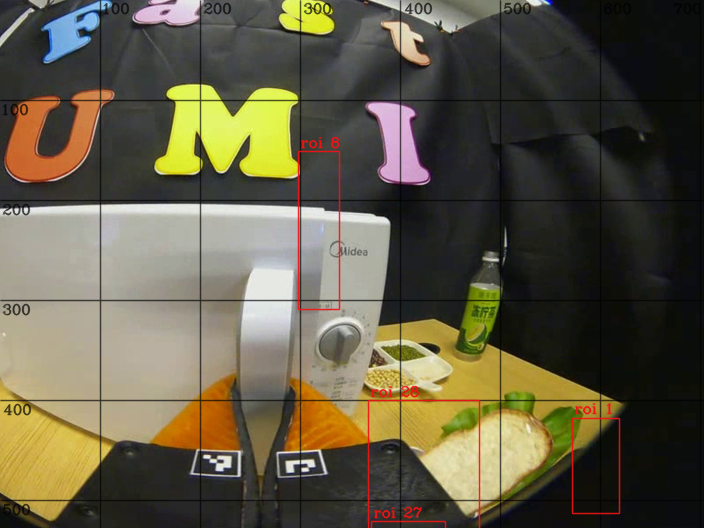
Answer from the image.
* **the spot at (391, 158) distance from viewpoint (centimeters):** 69
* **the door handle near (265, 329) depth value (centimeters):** 11
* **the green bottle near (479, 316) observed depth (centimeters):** 41
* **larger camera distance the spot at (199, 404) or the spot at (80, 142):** spot at (80, 142)
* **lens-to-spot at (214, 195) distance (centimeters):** 55
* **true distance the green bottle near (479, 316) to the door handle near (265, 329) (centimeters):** 39
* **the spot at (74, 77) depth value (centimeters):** 29
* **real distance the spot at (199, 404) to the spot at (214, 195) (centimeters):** 57
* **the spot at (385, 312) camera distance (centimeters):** 73
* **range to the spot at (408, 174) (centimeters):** 72
